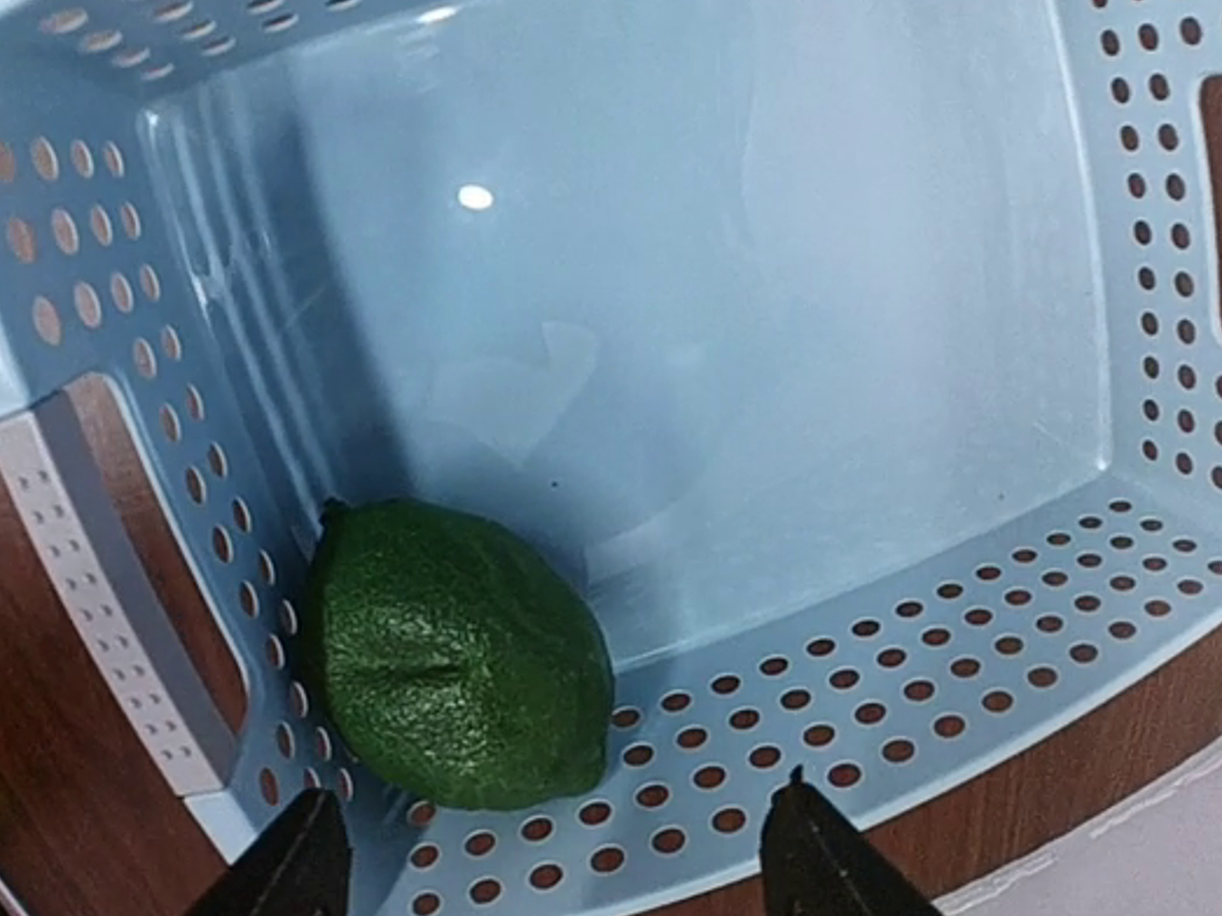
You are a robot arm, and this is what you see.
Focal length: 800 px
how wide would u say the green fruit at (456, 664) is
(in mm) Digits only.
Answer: 71
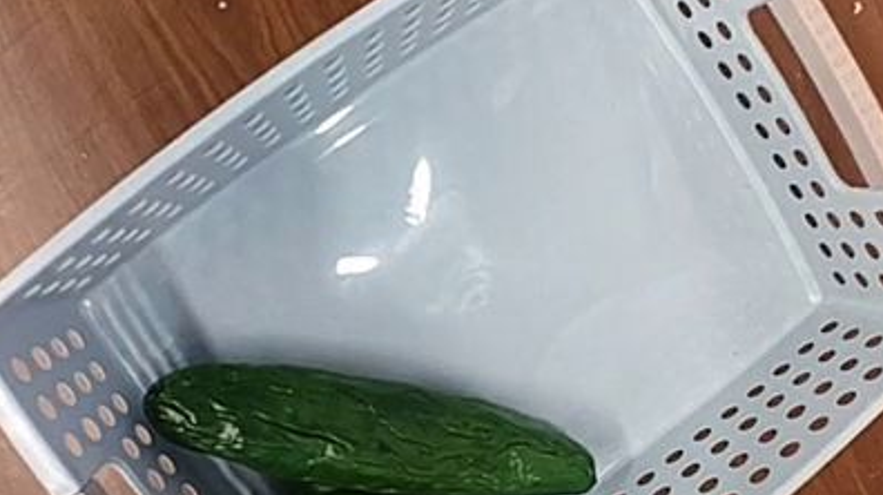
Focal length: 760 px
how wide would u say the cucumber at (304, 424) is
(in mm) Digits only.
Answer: 39
